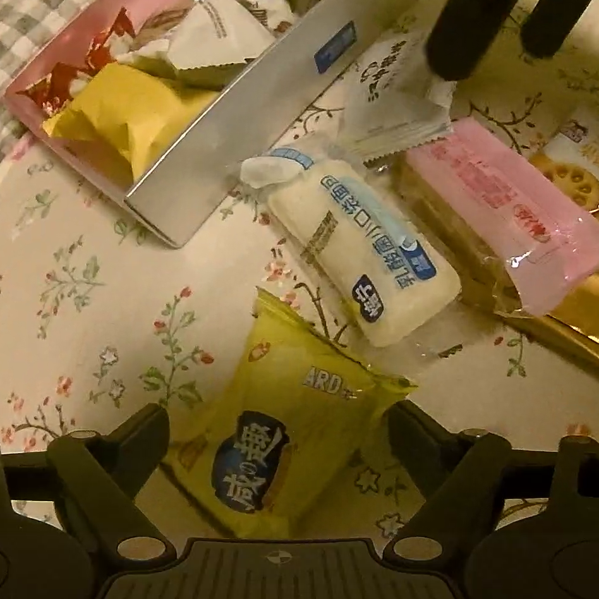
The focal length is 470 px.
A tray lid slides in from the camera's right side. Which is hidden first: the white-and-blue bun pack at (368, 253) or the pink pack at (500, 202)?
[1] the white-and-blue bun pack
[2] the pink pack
2

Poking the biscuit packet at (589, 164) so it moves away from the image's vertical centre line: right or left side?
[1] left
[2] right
1

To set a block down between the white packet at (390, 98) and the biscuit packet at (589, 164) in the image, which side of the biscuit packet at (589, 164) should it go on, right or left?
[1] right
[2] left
2

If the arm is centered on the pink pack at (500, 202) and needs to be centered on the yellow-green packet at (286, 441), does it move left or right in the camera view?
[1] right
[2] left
2

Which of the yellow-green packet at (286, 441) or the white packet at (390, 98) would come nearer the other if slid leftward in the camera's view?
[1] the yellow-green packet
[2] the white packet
2

